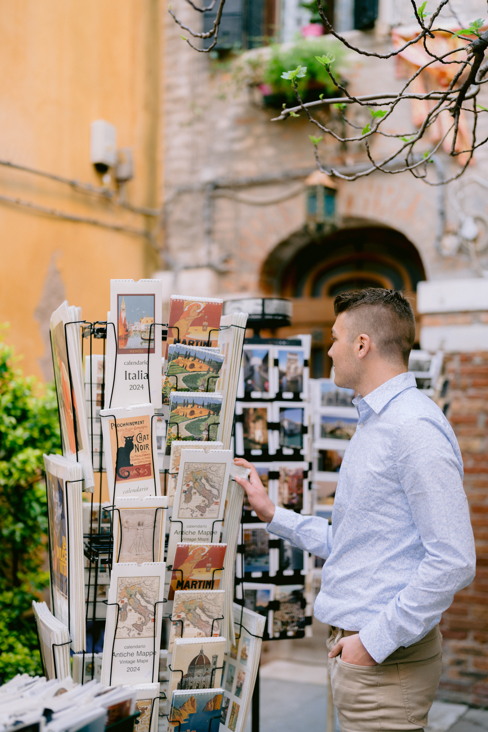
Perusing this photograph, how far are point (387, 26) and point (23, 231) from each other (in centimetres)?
289

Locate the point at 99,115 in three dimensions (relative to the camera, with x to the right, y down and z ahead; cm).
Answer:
(-107, -184, 531)

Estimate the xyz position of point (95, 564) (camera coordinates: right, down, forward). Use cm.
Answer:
(-49, 65, 237)

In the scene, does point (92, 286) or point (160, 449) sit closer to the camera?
point (160, 449)

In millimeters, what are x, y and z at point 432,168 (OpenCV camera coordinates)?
(1296, -1351, 4947)

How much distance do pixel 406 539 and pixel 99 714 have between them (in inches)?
34.2

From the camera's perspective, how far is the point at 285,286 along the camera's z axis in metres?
5.81

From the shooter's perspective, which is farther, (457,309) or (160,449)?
(457,309)

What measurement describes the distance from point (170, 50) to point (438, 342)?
3263mm

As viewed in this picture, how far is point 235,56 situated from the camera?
218 inches

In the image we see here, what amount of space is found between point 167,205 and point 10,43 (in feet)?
5.64

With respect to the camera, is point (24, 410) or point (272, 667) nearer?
point (24, 410)

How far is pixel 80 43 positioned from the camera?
511cm

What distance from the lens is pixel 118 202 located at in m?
5.50

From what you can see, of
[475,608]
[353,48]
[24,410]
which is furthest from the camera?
[475,608]

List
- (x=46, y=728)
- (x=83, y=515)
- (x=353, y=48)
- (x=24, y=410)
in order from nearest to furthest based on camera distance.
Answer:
(x=46, y=728), (x=353, y=48), (x=83, y=515), (x=24, y=410)

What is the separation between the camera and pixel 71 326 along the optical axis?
7.04 feet

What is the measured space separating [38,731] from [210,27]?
16.6 feet

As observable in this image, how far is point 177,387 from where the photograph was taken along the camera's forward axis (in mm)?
2314

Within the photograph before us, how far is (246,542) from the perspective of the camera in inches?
120

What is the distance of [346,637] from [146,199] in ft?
14.7

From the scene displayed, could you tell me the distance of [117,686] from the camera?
2.03 meters

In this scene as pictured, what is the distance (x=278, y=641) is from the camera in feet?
18.0
